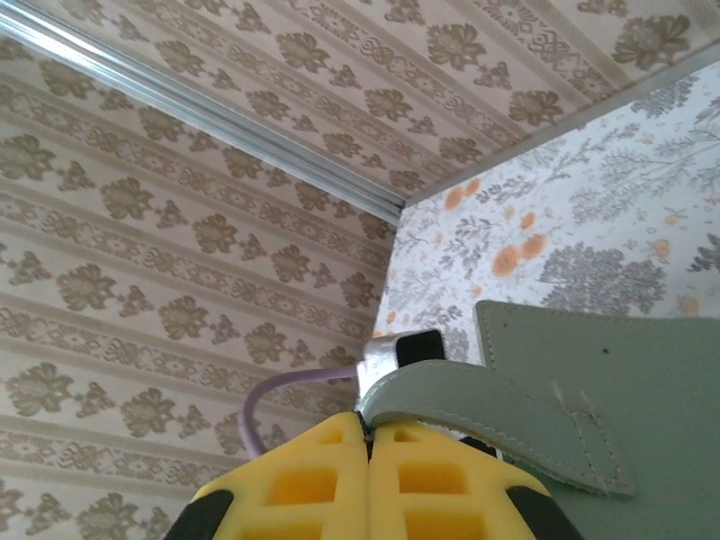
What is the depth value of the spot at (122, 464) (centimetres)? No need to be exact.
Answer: 59 centimeters
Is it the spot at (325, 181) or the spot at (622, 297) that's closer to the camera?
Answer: the spot at (622, 297)
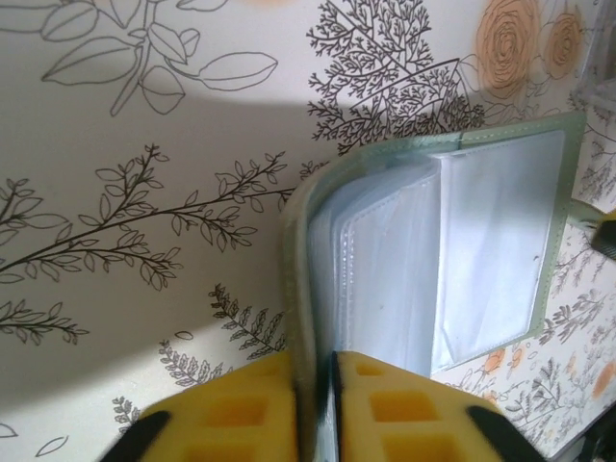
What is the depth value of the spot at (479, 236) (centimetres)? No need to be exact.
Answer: 14 centimeters
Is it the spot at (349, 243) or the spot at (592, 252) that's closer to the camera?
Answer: the spot at (349, 243)
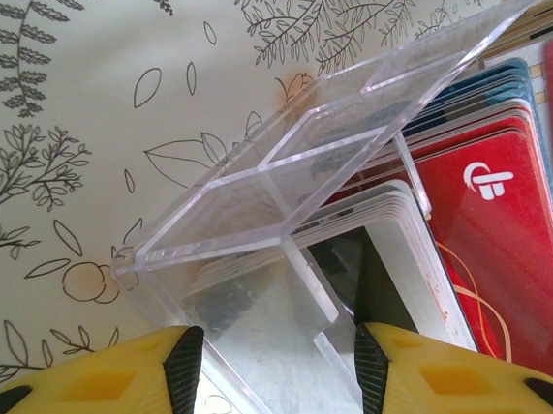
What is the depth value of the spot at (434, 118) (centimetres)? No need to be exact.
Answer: 9 centimeters
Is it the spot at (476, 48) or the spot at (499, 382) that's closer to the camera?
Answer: the spot at (499, 382)
